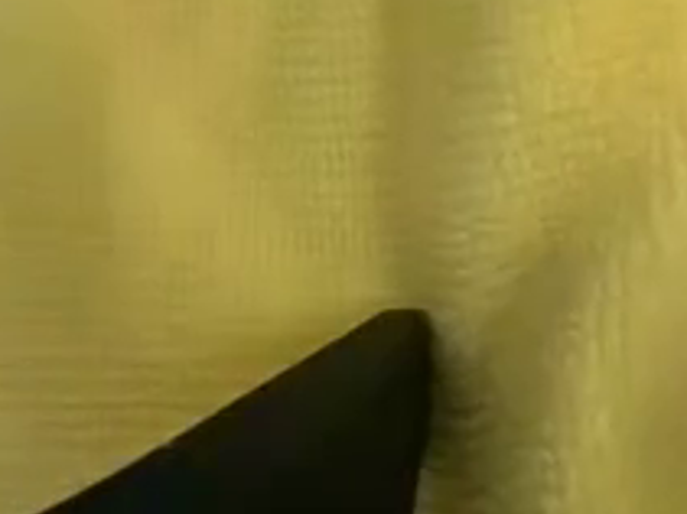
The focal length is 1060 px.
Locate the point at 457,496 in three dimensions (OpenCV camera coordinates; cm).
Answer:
(1.1, 2.3, 10.5)

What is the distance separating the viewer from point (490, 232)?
104 millimetres

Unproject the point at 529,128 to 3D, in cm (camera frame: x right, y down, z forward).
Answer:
(1.8, -1.2, 10.1)

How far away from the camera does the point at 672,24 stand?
9.9cm

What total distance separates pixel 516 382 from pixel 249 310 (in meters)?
0.04

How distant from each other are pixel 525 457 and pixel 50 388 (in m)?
0.07

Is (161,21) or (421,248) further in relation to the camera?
(161,21)

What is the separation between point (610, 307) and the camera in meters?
0.10

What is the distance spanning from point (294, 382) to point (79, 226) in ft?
0.19

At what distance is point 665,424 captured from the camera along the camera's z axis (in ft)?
0.32

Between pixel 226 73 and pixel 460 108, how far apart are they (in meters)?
0.04

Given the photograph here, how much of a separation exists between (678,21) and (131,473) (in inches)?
2.50

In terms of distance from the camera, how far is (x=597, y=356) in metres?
0.10

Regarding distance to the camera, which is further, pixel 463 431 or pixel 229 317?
pixel 229 317

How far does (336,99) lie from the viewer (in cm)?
12.3

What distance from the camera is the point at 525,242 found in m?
0.10

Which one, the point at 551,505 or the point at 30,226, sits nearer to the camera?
the point at 551,505

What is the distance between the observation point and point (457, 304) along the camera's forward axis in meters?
0.11

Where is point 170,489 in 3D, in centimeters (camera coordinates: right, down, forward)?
(-1.0, 1.5, 7.3)

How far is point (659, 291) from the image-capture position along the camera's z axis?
97mm
